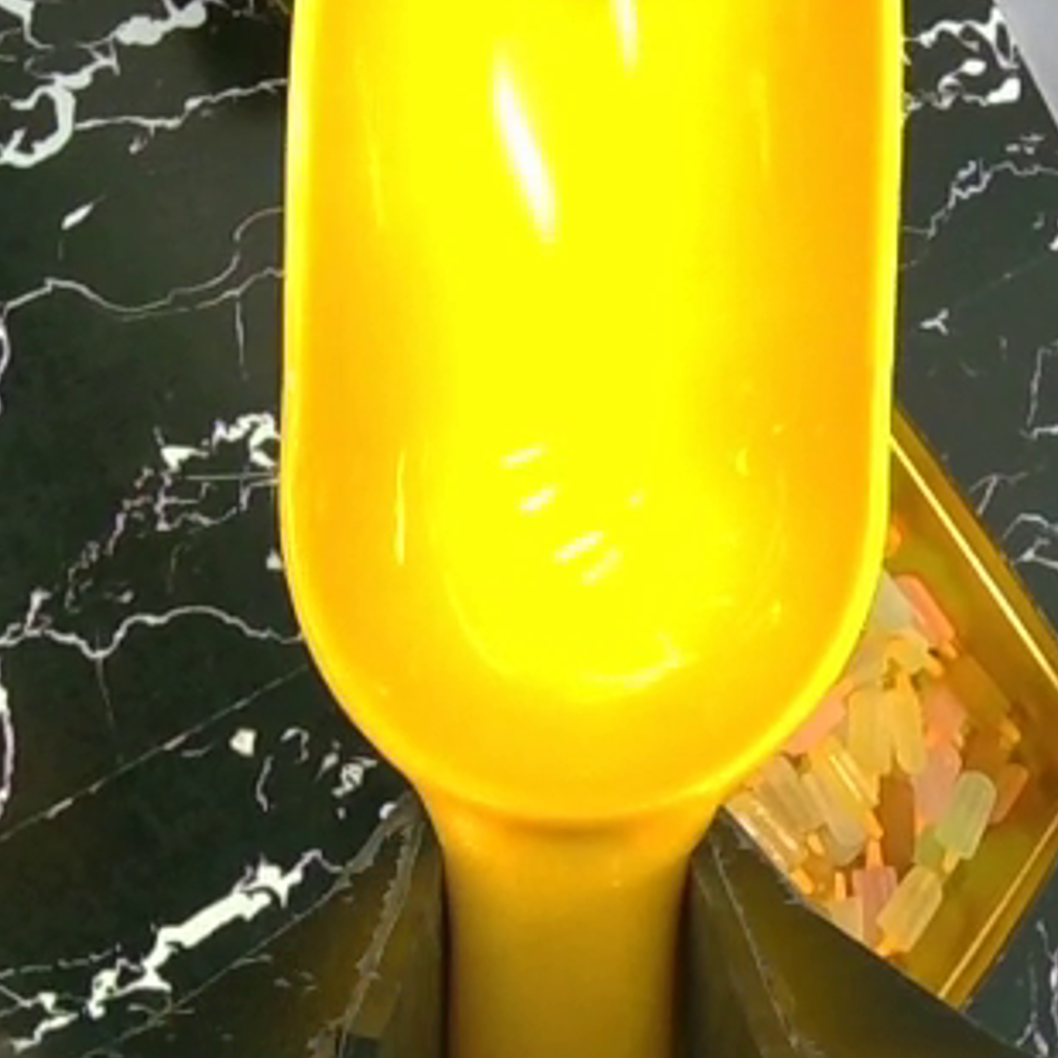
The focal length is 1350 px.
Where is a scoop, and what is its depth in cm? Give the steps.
Pixel: (594, 179)
Endpoints: (304, 631), (845, 644)
Size in the image = sqrt((845 - 304)^2 + (644 - 631)^2) = 541 px
Actual size ≈ 5.0 cm
Depth = focal length * actual size / size in the image = 1350 * 5.0 / 541 = 12.5 cm
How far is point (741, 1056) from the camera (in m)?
0.095
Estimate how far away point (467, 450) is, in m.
0.126
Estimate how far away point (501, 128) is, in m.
0.125
